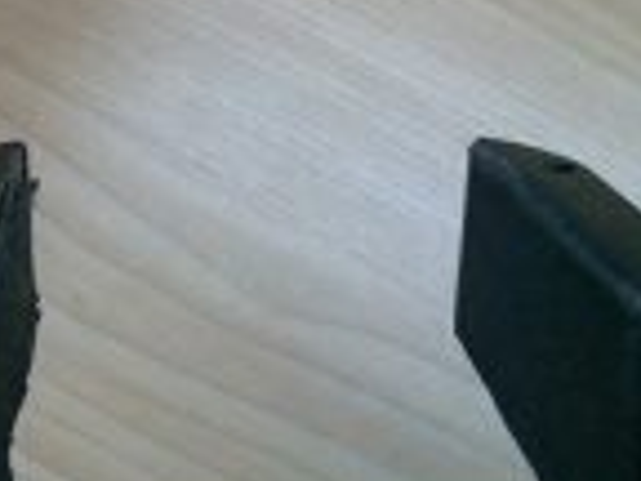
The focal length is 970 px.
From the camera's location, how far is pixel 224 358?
7.73 inches

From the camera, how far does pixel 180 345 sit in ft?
0.65

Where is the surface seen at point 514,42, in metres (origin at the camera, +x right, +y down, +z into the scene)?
(0.043, -0.045, 0.224)

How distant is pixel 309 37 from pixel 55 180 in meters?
0.07

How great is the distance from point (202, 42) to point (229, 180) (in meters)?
0.04

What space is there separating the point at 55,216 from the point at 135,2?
57 millimetres

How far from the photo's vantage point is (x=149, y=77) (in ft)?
0.71

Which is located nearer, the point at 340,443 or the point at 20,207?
the point at 20,207

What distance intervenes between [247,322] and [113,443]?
0.04 meters

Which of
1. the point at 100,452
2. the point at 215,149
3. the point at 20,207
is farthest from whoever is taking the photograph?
the point at 215,149

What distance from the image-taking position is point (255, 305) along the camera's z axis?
0.20m

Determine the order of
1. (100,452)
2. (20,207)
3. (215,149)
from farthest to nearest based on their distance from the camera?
(215,149) > (100,452) > (20,207)

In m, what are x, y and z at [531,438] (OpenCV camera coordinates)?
(0.019, 0.018, 0.096)

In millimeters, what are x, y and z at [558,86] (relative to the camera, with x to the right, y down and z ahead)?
(51, -34, 221)

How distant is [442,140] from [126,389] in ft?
0.28

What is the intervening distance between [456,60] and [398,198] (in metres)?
0.04

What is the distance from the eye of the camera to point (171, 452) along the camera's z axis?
0.622ft

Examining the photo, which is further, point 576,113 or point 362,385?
point 576,113

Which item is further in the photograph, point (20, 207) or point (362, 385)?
point (362, 385)

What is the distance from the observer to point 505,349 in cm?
10.1

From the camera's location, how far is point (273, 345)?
198mm

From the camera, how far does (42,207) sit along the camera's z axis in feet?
0.67

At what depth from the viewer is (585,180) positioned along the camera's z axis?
3.79 inches
